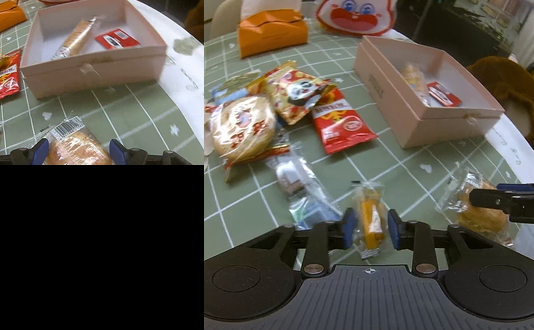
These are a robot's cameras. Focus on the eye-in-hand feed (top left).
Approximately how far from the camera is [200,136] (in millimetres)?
177

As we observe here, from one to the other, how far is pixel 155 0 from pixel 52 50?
89.29 inches

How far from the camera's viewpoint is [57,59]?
18.1 cm

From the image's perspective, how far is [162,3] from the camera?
2046 mm

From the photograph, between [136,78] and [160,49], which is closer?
[160,49]

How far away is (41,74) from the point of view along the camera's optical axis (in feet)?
0.63

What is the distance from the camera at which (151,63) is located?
21.2cm

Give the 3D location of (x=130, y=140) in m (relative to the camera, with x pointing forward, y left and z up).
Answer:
(0.180, -0.037, -0.069)

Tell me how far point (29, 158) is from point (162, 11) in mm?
2604

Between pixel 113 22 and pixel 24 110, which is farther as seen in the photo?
pixel 113 22

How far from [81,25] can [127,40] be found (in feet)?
0.32

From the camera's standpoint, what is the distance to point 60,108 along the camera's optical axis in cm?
21.4

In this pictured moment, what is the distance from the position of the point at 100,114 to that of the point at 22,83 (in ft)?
0.51

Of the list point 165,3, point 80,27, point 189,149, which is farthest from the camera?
point 165,3

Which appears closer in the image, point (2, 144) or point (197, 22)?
point (2, 144)

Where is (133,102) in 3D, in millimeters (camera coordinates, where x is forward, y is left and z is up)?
(215, -44, -27)

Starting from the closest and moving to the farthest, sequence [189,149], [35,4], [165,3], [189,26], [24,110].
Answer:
1. [189,149]
2. [24,110]
3. [35,4]
4. [189,26]
5. [165,3]

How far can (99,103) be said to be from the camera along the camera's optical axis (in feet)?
0.71

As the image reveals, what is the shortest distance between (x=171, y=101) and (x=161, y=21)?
236 mm

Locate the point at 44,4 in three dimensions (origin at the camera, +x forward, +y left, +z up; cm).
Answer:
(49.0, 19.6, 29.5)

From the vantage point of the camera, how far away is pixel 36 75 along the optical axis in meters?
0.19

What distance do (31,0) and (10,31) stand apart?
20.6 centimetres

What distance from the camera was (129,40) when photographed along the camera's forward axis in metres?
0.30
